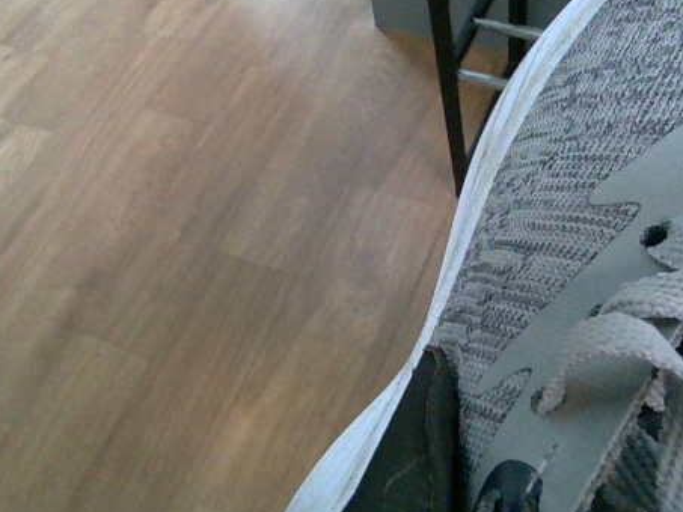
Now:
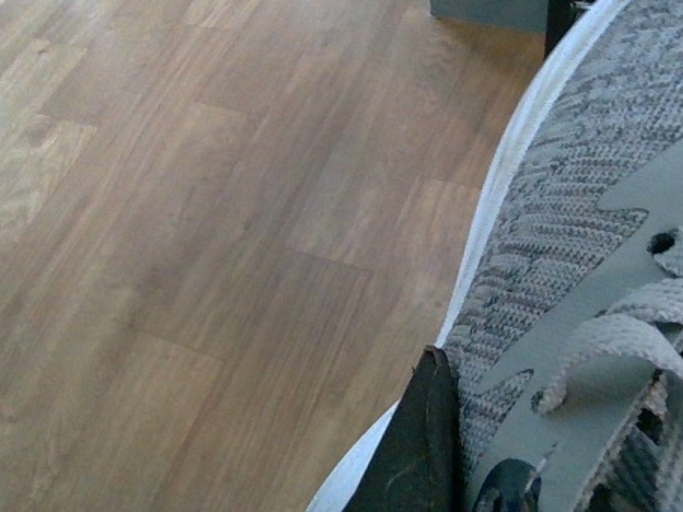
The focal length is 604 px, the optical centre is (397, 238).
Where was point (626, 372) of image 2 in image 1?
on the gripper
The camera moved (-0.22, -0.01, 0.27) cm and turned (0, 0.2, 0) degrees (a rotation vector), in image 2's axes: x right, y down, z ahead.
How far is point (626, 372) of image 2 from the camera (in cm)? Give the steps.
Match in image 1: it moves with the camera, so can't triangulate
Depth ≈ 6.5 cm
